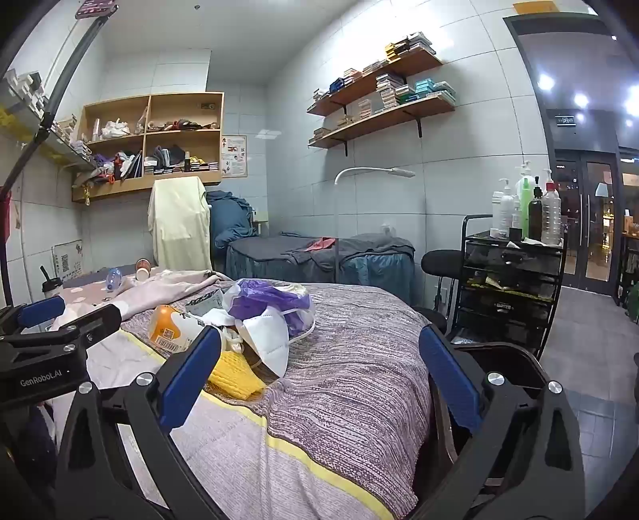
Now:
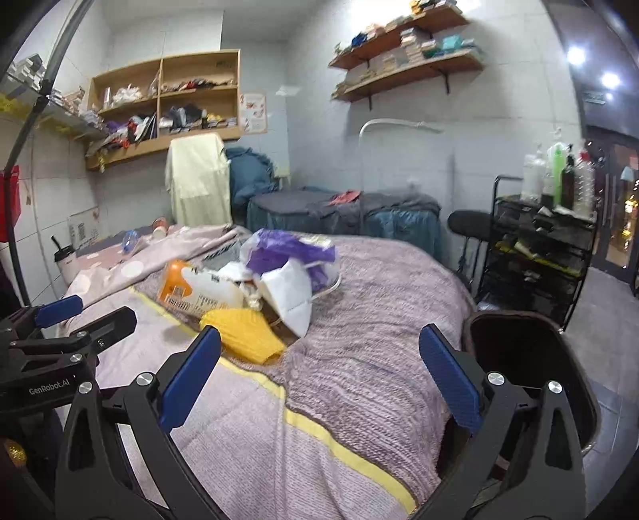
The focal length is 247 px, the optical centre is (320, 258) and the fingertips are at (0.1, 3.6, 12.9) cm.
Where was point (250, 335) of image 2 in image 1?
[234, 374]
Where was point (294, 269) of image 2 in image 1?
[272, 316]
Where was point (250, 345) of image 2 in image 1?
[234, 383]
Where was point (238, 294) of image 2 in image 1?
[222, 337]
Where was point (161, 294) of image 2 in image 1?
[151, 335]
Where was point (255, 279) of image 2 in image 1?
[237, 324]
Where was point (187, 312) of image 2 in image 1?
[175, 352]
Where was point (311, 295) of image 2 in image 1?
[288, 339]
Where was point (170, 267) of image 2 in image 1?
[160, 311]
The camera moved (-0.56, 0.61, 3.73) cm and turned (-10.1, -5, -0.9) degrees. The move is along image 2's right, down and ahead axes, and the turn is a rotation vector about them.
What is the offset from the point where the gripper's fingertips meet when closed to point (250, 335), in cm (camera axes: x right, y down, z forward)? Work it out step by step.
Match in image 1: (234, 374)
Lens distortion: too large to triangulate
Depth by eye: about 26.3 cm
Right of the camera: about -8.0 cm
Down from the camera: about 8.7 cm
From the fingertips = (right, down, depth) - fingertips = (-8.0, 8.7, 26.3) - (0.1, 3.6, 12.9) = (-8.1, 5.1, 13.4) cm
Between the fingers? no
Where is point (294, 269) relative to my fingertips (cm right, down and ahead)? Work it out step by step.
Match in image 1: (272, 316)
Lens distortion: small
Corrected for the turn = (272, 316) rotated by (10.1, 5, 0.9) degrees = (294, 270)
Disparity in y = 270 - 269 = 1 px, too small to triangulate
Depth by eye: about 34.6 cm
Right of the camera = (x - centre x) * depth / focal length = (294 - 320) * 34.6 / 247 = -3.6 cm
Down from the camera = (y - centre y) * depth / focal length = (269 - 258) * 34.6 / 247 = 1.5 cm
From the fingertips = (right, down, depth) - fingertips = (-3.6, 1.5, 34.6) - (0.1, 3.6, 12.9) = (-3.7, -2.1, 21.7) cm
Between the fingers? no
